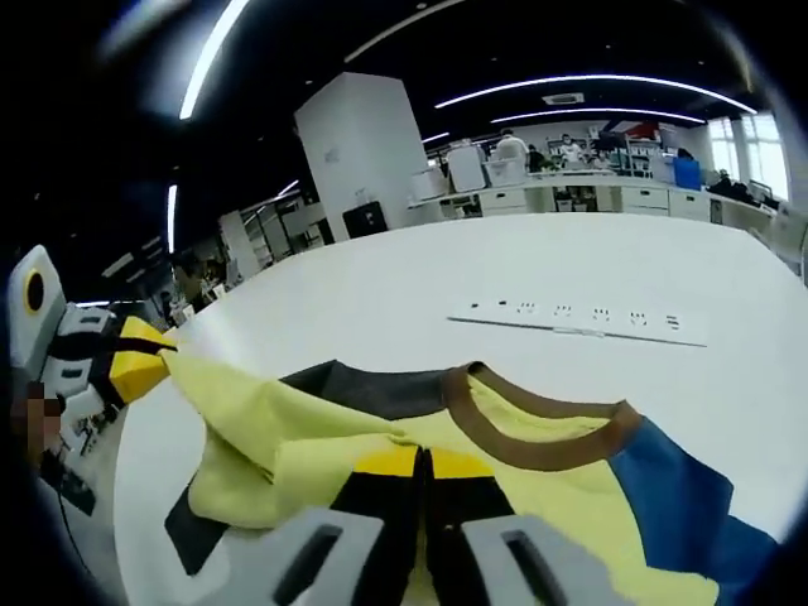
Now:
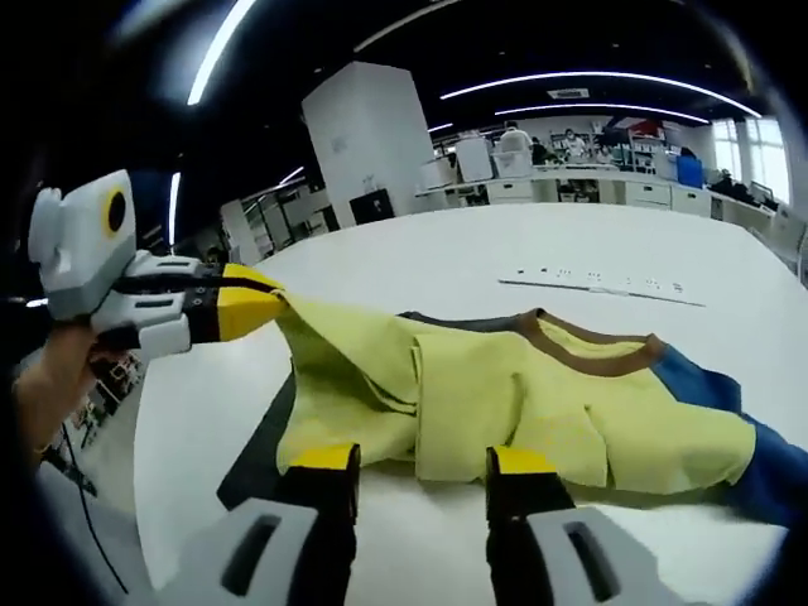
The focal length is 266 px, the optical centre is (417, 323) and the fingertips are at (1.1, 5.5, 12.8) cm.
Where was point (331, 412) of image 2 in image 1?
[229, 475]
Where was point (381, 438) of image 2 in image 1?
[267, 508]
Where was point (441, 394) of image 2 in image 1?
[298, 496]
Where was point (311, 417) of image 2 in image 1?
[213, 472]
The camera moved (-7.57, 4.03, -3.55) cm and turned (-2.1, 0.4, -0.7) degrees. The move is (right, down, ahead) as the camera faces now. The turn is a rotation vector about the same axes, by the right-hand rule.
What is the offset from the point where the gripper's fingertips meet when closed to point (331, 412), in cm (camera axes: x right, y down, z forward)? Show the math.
In image 1: (229, 475)
Lens distortion: too large to triangulate
Estimated depth ≈ 16.8 cm
Right of the camera ≈ -5.8 cm
Down from the camera ≈ 6.1 cm
Offset = (right, down, depth) - fingertips = (-5.8, 6.1, 16.8) - (1.1, 5.5, 12.8) = (-6.9, 0.6, 4.0) cm
Between the fingers? no
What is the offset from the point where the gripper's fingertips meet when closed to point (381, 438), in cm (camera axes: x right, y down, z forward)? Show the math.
In image 1: (267, 508)
Lens distortion: too large to triangulate
Estimated depth ≈ 14.8 cm
Right of the camera ≈ -2.1 cm
Down from the camera ≈ 6.9 cm
Offset = (right, down, depth) - fingertips = (-2.1, 6.9, 14.8) - (1.1, 5.5, 12.8) = (-3.2, 1.4, 2.0) cm
Between the fingers? no
